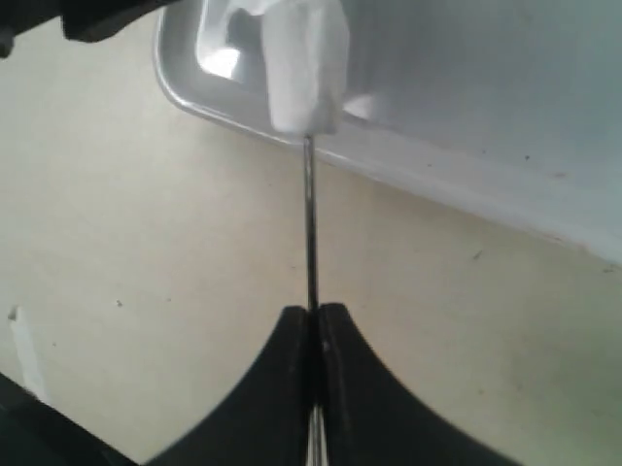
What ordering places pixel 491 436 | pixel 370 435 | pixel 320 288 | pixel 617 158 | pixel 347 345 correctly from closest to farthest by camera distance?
1. pixel 370 435
2. pixel 347 345
3. pixel 617 158
4. pixel 491 436
5. pixel 320 288

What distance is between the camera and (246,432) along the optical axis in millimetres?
67

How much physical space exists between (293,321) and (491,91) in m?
0.111

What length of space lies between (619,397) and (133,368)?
23.1 centimetres

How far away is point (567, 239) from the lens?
15.7 centimetres

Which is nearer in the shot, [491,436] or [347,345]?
[347,345]

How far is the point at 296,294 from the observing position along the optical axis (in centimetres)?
21.4

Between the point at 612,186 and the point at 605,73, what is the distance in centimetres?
3.5

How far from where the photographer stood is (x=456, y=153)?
0.173 metres

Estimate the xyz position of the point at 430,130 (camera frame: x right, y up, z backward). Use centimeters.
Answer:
(4.4, 3.0, -17.7)

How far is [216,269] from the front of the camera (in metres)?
0.236

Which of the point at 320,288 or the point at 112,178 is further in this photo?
the point at 112,178

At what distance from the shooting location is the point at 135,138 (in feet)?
0.843

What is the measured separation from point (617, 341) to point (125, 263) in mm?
231

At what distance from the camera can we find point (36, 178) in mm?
303

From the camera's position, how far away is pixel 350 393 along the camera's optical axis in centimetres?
7.7

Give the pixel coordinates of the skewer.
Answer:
[308, 223]

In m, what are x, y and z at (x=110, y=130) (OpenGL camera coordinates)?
(-0.110, 0.045, -0.266)
